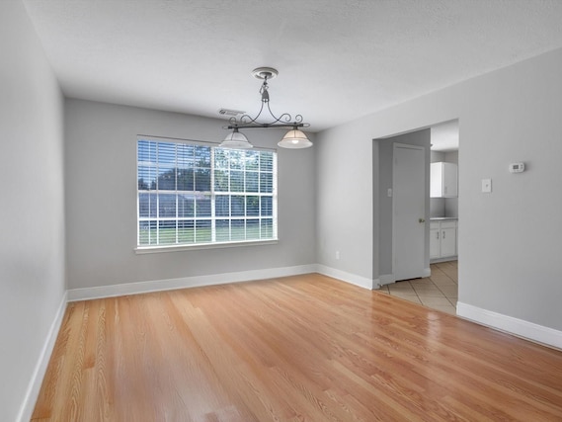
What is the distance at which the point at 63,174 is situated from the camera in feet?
12.7

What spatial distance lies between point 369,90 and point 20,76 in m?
3.20

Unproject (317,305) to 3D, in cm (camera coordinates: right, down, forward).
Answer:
(44, 115, 396)

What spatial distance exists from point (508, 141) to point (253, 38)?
255cm

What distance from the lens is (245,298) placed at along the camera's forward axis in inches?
167

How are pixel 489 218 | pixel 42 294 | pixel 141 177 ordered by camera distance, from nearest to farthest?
1. pixel 42 294
2. pixel 489 218
3. pixel 141 177

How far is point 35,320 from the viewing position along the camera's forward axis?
2248 millimetres

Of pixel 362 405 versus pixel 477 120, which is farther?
pixel 477 120

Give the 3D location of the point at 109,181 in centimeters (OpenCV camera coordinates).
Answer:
(-226, -39, 428)

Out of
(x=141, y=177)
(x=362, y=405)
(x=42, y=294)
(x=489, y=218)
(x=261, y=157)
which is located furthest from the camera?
(x=261, y=157)

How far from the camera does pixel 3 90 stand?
1.66 metres

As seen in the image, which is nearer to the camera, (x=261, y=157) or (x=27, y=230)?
(x=27, y=230)

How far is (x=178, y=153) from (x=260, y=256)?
206 cm

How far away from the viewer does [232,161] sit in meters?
5.19

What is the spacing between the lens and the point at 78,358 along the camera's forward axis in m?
2.61

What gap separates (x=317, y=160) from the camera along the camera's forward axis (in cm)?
587

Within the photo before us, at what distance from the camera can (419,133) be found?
5342 mm

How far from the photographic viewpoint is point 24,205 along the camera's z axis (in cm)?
202

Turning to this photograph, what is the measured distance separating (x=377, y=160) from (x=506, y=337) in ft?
8.71

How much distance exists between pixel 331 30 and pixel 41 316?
309cm

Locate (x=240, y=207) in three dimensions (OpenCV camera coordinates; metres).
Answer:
(-0.65, -0.06, 5.25)

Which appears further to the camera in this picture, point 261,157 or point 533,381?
point 261,157

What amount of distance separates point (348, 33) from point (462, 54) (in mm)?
1140
